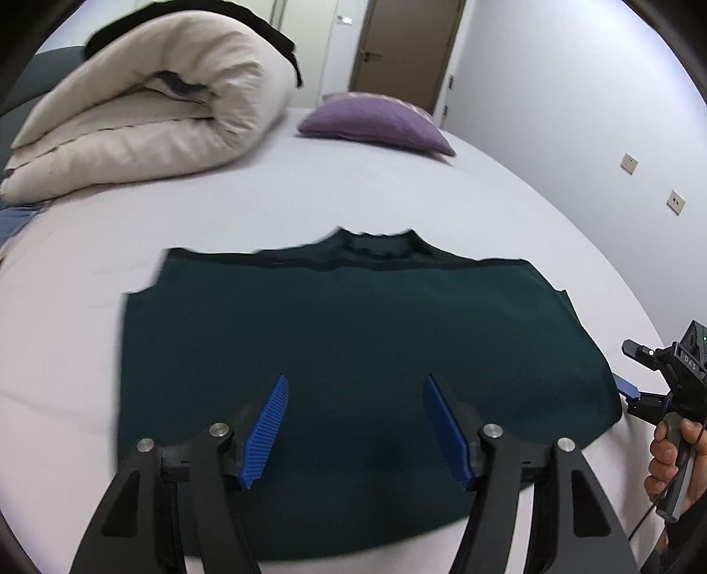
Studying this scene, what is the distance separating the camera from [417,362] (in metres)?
0.208

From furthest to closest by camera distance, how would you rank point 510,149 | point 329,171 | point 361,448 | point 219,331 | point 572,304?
point 510,149, point 329,171, point 572,304, point 219,331, point 361,448

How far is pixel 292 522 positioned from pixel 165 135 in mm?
566

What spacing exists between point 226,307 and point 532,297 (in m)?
0.347

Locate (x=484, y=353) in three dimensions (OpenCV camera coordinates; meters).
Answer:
(0.120, 0.050, 0.222)

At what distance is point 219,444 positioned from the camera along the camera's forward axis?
6.6 cm

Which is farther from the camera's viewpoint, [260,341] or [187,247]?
[187,247]

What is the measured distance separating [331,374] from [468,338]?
0.432 ft

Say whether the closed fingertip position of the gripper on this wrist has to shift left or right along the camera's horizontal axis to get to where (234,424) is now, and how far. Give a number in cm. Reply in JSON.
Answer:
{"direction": "left", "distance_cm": 4.0}

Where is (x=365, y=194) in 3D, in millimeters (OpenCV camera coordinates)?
(19, -165, 402)

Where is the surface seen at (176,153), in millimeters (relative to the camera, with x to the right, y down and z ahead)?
(-313, -258, 348)

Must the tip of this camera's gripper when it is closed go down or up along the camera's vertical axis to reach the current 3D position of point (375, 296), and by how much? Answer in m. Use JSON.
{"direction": "up", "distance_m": 0.038}

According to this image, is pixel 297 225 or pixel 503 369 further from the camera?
pixel 297 225

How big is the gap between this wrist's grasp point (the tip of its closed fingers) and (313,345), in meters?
0.080

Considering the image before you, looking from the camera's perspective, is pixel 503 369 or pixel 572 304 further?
pixel 572 304

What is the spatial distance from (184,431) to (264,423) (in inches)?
4.26

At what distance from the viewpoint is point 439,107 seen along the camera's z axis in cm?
190.2

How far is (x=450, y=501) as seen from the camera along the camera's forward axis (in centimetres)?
13.5

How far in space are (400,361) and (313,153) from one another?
1.595ft

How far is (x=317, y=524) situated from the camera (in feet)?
0.386

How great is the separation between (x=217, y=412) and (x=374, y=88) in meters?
2.467

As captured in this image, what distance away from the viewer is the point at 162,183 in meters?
0.359

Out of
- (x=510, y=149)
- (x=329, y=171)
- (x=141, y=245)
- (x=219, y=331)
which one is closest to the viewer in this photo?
(x=219, y=331)

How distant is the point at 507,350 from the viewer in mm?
229

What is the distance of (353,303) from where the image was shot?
240 millimetres

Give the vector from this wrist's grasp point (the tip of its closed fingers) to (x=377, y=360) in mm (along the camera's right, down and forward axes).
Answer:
(18, 13, 74)

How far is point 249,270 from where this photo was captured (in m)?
0.245
